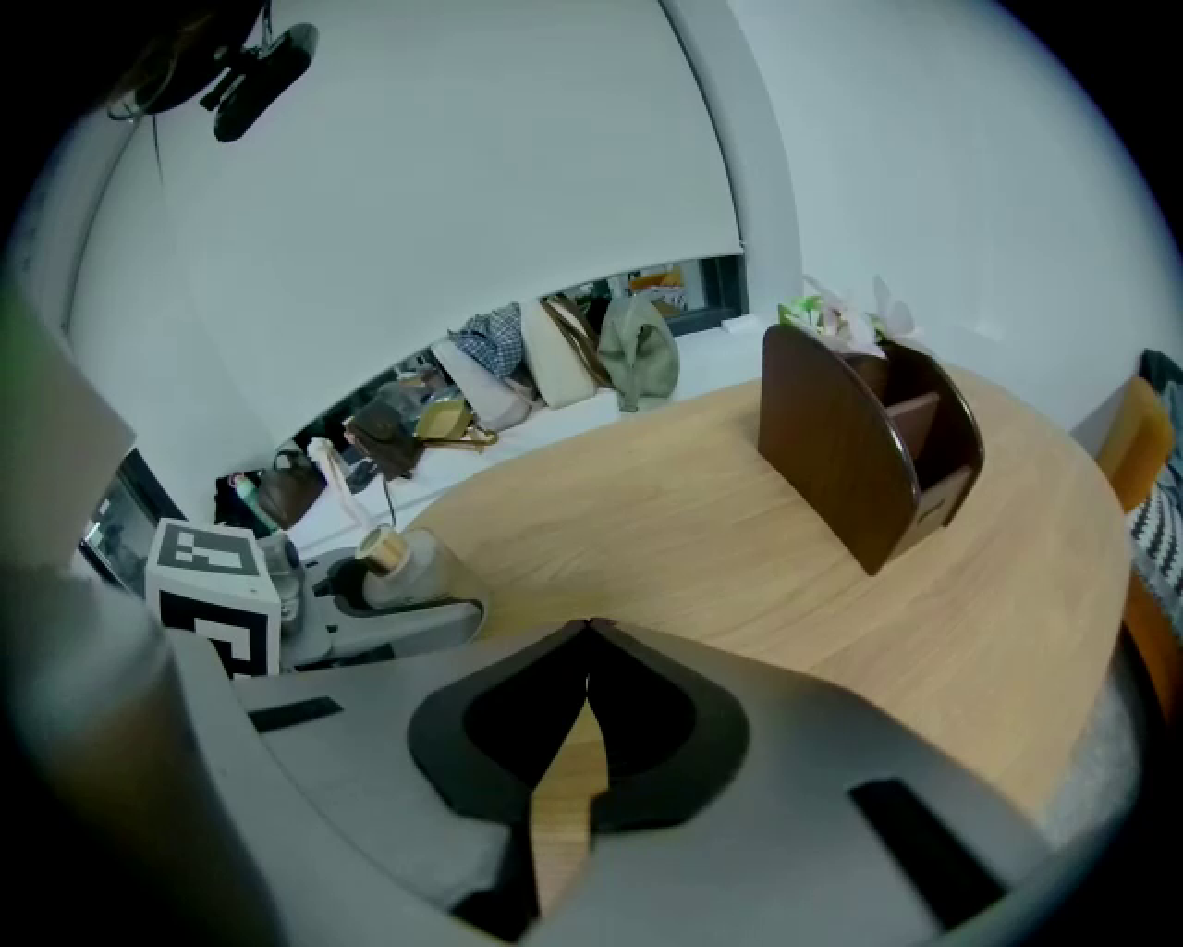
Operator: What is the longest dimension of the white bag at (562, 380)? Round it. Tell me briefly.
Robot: The span of the white bag at (562, 380) along its longest direction is 0.25 meters.
